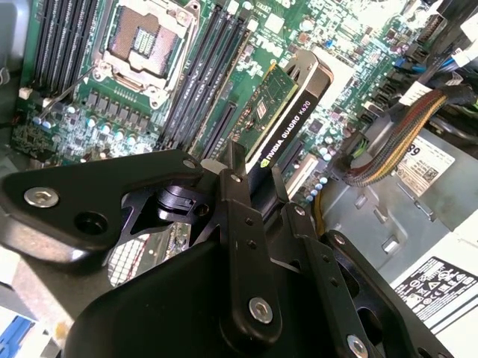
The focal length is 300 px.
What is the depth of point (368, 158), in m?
0.287
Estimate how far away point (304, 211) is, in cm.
13.1
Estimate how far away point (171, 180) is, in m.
0.101
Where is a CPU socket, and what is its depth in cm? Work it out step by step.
Pixel: (151, 33)
Edge pixels: (106, 29), (185, 58)
Size in pixels = sqrt((185 - 106)^2 + (58 - 29)^2) = 84 px
Physical size: about 7.1 cm
Depth = focal length * physical size / size in pixels = 300 * 7.1 / 84 = 25.4 cm
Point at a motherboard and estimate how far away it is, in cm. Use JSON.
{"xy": [127, 77], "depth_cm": 27.2}
